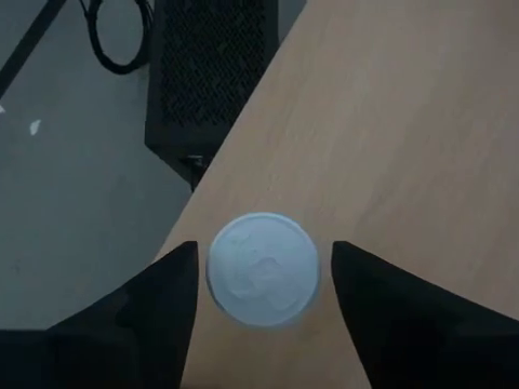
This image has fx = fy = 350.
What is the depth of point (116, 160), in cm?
128.9
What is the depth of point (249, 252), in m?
0.102
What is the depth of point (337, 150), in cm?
17.7
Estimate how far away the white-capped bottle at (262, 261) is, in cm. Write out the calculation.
True span ≈ 3.2 cm
Edges: (262, 212), (262, 326)
Span in the image = 326 - 212 = 114 px
Distance from the camera = focal length × true span / span in the image = 350 × 3.2 / 114 = 9.8 cm
